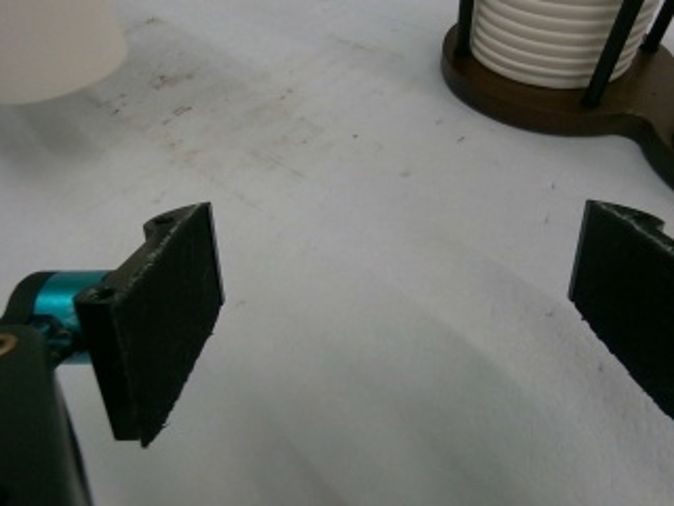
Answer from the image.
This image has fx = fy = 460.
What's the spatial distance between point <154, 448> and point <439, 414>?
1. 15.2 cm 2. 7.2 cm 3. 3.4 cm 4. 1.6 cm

2

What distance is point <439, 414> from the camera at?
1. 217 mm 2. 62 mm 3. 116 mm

3

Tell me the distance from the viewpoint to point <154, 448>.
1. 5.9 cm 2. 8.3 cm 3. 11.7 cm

3

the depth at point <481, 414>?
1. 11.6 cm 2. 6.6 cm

1

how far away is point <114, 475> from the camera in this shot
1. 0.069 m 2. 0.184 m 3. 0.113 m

3

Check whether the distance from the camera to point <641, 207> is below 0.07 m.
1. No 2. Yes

1

